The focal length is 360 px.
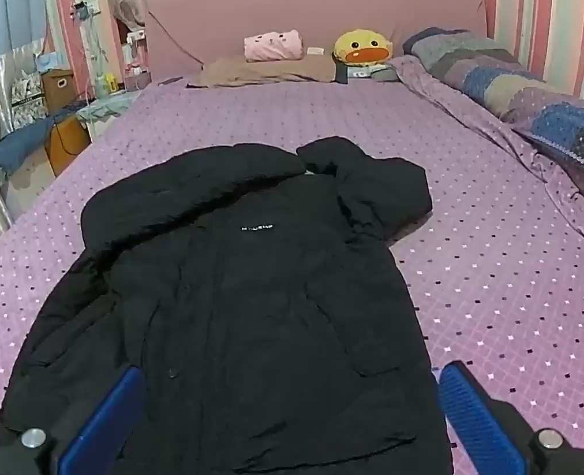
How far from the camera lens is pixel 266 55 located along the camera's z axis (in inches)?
63.66

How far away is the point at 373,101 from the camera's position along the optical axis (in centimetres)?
125.1

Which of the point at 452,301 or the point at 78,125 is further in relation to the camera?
the point at 78,125

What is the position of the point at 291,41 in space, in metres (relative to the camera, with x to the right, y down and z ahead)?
(-0.001, -0.984, 1.597)

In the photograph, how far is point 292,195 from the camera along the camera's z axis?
65.6 centimetres

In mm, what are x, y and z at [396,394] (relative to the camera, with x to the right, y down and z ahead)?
(107, 158, 325)

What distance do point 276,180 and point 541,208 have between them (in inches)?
22.98

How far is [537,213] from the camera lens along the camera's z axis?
25.02 inches

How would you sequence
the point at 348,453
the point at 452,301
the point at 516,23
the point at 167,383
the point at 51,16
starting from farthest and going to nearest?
the point at 51,16 → the point at 516,23 → the point at 452,301 → the point at 167,383 → the point at 348,453

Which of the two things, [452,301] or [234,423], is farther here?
[452,301]

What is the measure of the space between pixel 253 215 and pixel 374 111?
755mm

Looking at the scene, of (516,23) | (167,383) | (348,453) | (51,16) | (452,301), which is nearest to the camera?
(348,453)

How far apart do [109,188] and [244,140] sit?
0.428 m

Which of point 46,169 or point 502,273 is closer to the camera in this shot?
point 502,273

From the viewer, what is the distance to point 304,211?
61.1 centimetres

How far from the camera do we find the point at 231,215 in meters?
0.625

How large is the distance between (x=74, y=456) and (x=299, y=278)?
41.2 cm

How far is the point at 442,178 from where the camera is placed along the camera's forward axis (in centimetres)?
76.3

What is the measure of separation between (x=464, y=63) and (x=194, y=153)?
45.87 inches

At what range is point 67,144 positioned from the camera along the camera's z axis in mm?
1718

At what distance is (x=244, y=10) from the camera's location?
1.616m

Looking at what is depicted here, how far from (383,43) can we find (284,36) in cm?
49.9

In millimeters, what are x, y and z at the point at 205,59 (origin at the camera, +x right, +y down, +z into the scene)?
(-468, -977, 1744)
